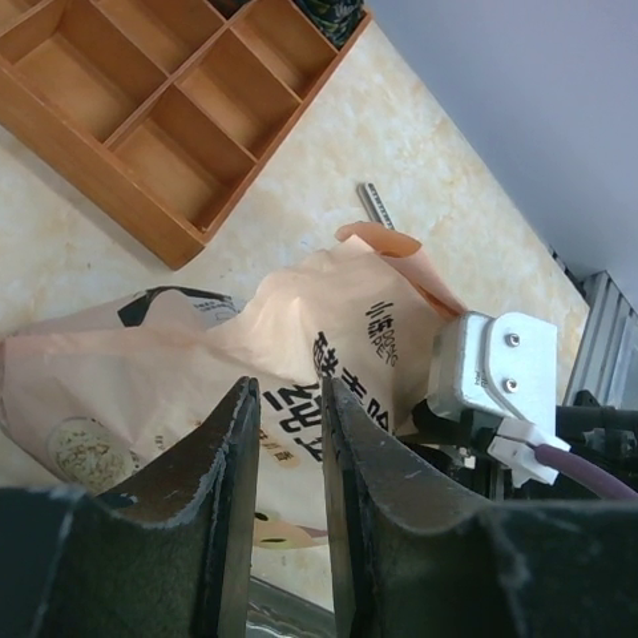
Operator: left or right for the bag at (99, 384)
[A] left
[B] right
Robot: [A] left
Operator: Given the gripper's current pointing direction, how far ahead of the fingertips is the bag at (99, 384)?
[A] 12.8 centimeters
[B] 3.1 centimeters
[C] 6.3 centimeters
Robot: [C] 6.3 centimeters
